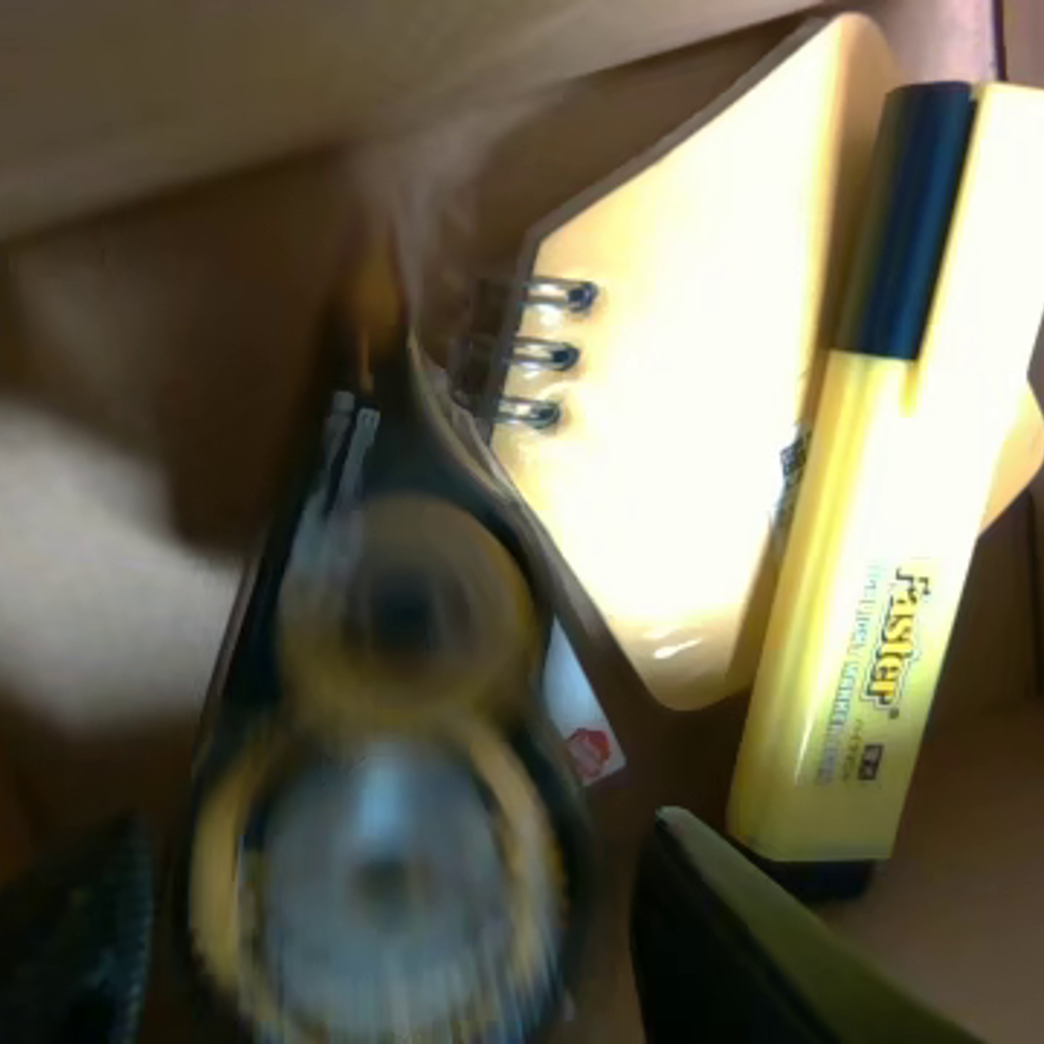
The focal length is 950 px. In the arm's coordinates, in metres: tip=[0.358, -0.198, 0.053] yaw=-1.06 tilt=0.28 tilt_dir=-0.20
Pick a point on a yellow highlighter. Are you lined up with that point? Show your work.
Yellow highlighter: at (978, 149)
Where the gripper would land: (312, 644)
Error right in the image ≈ 0.076 m
Error up in the image ≈ 0.073 m
Image right, in the arm's axes = (cos(yaw), sin(yaw)) = (cos(-1.06), sin(-1.06)) = (0.489, -0.872)
Image up, in the arm's axes = (-sin(yaw), cos(yaw)) = (0.872, 0.489)
Move = error right × image right + error up × image up = 0.076 × (0.489, -0.872) + 0.073 × (0.872, 0.489) = (0.101, -0.031) m
New position = tip + move = (0.358, -0.198) + (0.101, -0.031) = (0.459, -0.229) m
Distance to move = √(0.101² + (-0.031)²) = 0.106 m
Lined up (within 0.02 m)? 0.106 ≥ 0.02, so no
